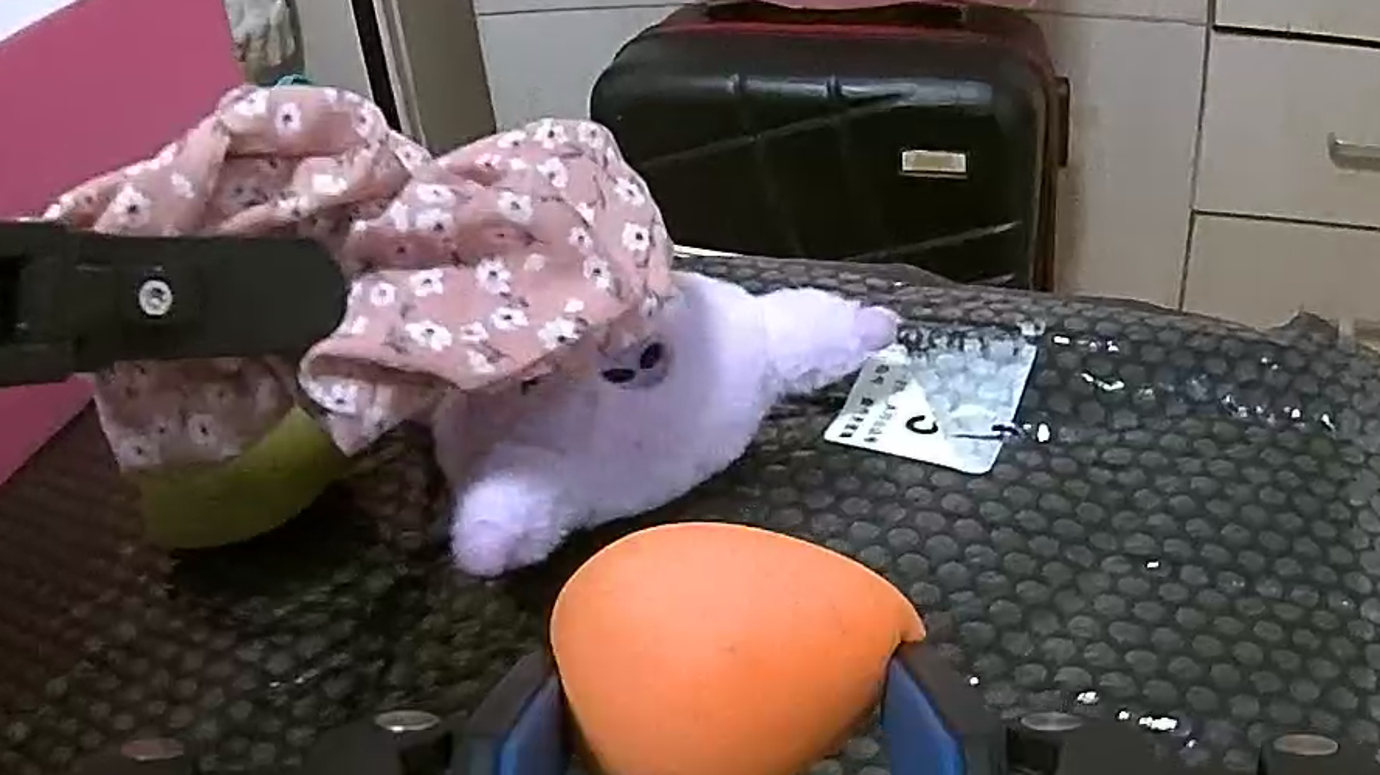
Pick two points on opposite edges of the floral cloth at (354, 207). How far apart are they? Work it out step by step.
True size ≈ 5.6 cm
Edge pixels: (324, 88), (408, 419)
Size in the image = √((408 − 324)² + (419 − 88)²) = 341 px
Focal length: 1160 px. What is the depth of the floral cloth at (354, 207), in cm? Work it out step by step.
Depth = focal length × true size ÷ size in the image = 1160 × 5.6 ÷ 341 = 19.0 cm
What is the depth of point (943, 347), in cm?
27.8
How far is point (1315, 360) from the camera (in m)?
0.267
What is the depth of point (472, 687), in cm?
21.1
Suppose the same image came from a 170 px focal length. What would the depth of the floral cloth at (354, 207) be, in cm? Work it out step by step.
Depth = focal length × true size ÷ size in the image = 170 × 5.6 ÷ 341 = 2.8 cm
